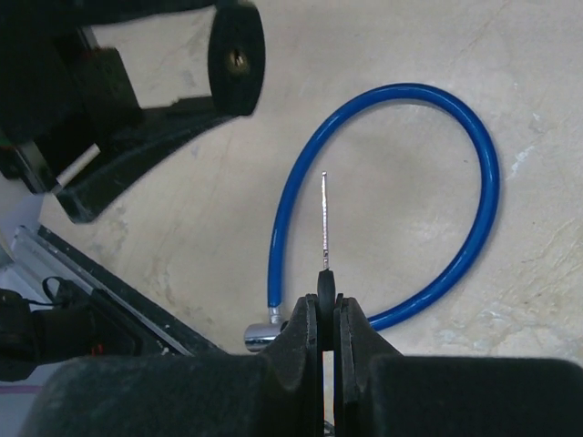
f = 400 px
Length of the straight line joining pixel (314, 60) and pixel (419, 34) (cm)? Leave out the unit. 10.2
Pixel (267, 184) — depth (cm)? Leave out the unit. 38.6
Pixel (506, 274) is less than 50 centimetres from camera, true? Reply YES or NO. YES
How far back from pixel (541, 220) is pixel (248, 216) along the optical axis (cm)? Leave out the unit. 16.1
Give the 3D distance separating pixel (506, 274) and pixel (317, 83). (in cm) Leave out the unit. 23.2
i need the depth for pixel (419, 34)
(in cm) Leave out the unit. 30.6
